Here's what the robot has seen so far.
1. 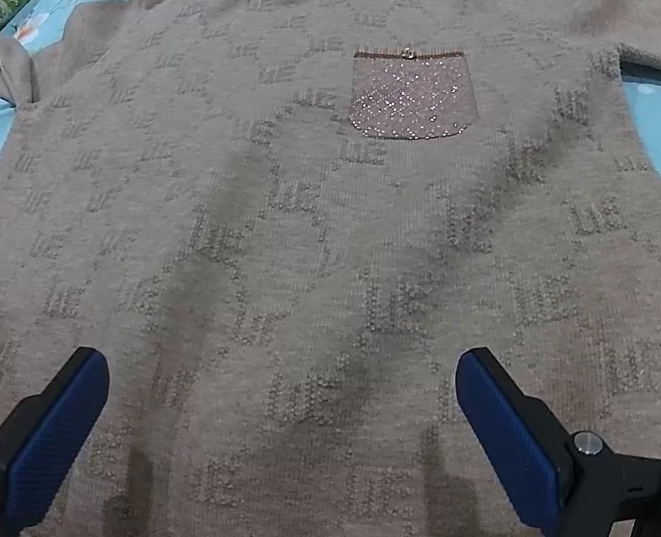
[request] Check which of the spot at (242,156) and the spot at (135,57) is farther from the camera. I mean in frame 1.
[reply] spot at (135,57)
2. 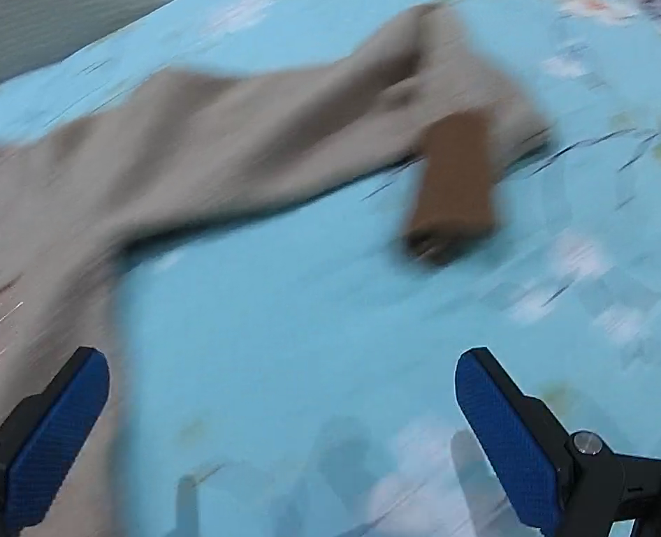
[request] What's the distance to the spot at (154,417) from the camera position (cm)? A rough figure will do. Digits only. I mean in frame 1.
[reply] 15
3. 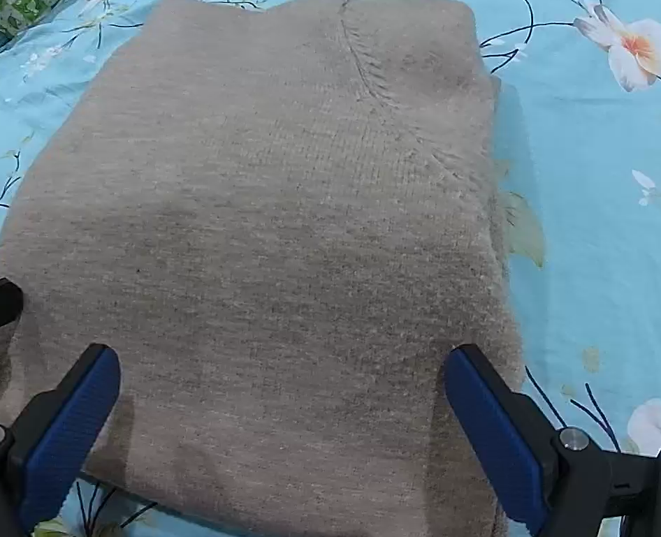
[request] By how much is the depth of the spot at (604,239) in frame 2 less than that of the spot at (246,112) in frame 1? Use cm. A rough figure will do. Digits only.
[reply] 6
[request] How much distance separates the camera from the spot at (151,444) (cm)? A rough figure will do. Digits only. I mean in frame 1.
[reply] 14
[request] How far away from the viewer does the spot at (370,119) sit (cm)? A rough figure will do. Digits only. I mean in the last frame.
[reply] 15
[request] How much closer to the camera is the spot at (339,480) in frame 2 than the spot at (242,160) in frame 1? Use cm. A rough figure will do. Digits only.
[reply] 6
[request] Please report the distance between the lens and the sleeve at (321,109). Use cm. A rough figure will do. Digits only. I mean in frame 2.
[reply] 23
